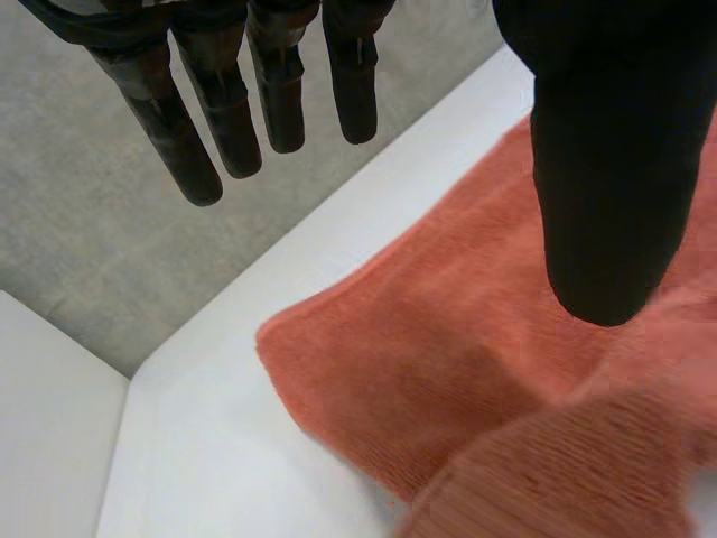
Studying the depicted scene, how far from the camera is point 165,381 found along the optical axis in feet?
1.78

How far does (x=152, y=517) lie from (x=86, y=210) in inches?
15.78

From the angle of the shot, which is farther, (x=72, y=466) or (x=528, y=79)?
(x=528, y=79)

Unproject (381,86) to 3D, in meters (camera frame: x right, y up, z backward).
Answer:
(0.033, 0.279, -0.657)

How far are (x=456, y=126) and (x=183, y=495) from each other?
49.8cm

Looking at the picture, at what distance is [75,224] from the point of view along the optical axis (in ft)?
1.88

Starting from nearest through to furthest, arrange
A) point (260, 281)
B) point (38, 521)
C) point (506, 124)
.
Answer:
point (38, 521) < point (506, 124) < point (260, 281)

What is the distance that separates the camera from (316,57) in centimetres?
61.3

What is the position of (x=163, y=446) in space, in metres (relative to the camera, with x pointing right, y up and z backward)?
(-0.193, -0.171, -0.429)

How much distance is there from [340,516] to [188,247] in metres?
0.48

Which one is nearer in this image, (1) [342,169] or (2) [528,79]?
(2) [528,79]

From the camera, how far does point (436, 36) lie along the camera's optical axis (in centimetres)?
66.4

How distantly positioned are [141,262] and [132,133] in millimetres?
174

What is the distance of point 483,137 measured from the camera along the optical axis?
0.49m

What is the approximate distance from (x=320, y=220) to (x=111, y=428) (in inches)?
14.45

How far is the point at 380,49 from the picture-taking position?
640 millimetres

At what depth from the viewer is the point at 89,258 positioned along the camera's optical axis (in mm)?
590

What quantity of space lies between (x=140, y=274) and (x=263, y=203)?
0.20 metres

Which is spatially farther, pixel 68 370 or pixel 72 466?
pixel 68 370

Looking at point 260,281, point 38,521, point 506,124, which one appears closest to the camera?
point 38,521

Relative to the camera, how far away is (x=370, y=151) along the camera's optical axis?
0.68m

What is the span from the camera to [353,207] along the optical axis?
573mm

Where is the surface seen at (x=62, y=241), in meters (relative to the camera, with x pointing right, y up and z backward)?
(-0.391, 0.041, -0.573)
